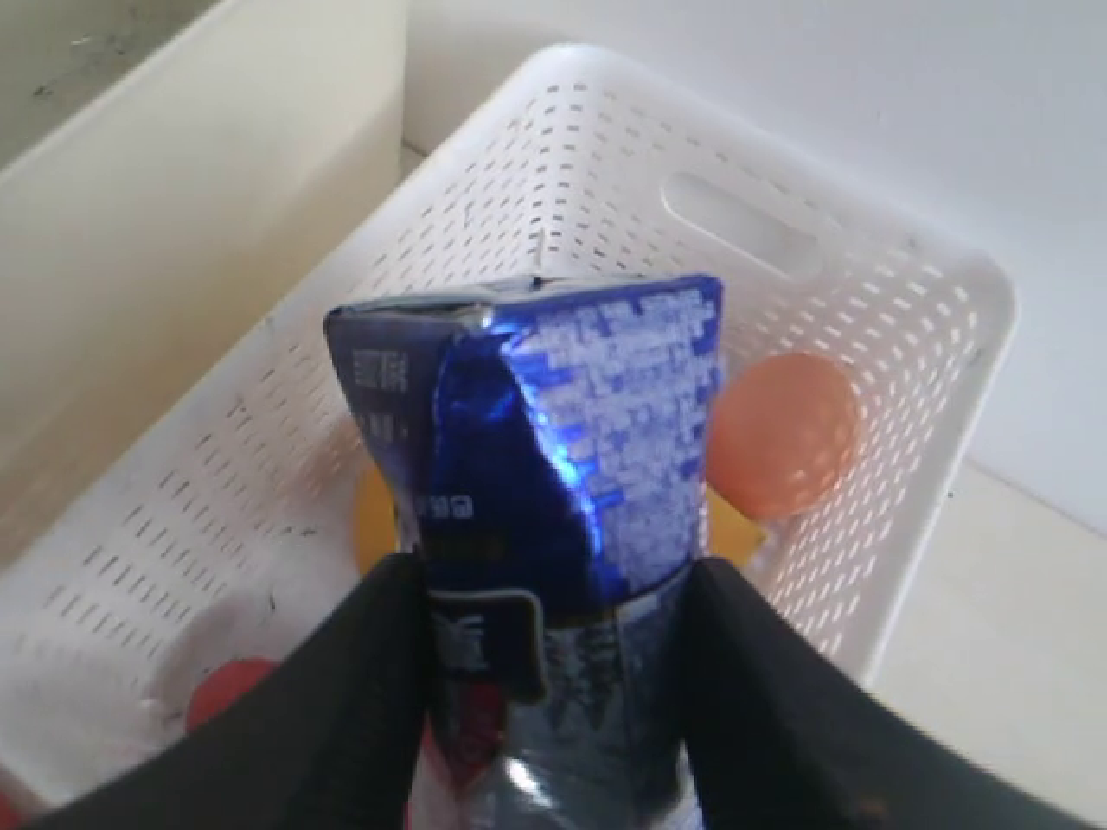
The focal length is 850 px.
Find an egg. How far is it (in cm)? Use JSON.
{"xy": [786, 422], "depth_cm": 24.9}
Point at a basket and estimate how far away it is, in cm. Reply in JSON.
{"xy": [201, 557], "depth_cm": 21.0}
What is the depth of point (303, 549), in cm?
25.1
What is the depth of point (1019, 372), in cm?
25.5
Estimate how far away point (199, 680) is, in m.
0.229
